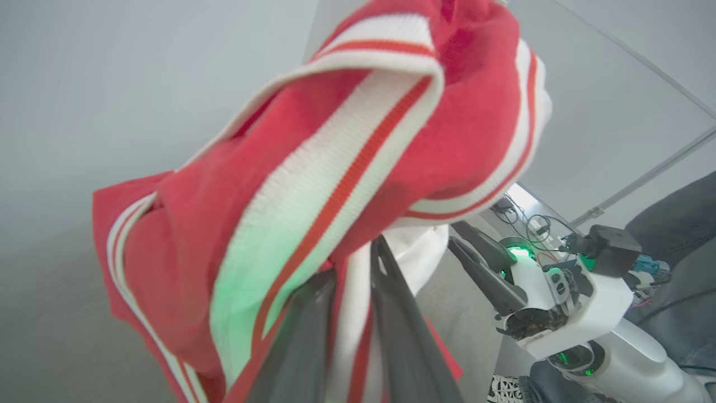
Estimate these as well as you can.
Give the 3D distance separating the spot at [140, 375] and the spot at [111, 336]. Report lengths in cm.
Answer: Approximately 4.5 cm.
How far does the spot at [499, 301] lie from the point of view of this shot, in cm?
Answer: It's about 24.6 cm away.
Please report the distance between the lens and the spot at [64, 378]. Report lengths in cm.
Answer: 20.7 cm from the camera.
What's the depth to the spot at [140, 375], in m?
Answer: Estimated at 0.229 m.
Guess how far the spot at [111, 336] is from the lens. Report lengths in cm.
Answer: It's about 23.8 cm away.
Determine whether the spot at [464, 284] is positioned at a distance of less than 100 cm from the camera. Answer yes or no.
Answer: Yes.
